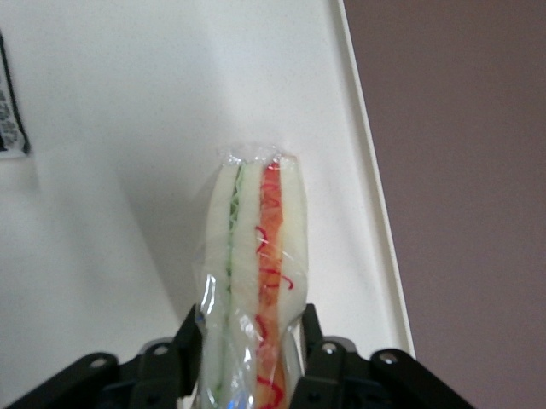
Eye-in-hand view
Question: Pixel (479,197) further away than pixel (204,68)?
A) No
B) Yes
Answer: B)

Question: Quick one: depth of pixel (368,91)?
A) 34.9 cm
B) 13.8 cm
C) 8.7 cm
D) 21.9 cm
Answer: D)

Question: Measure how far pixel (345,66) and pixel (401,142) are from each other.
A) 1.3 cm
B) 14.0 cm
C) 6.4 cm
D) 2.9 cm
Answer: C)

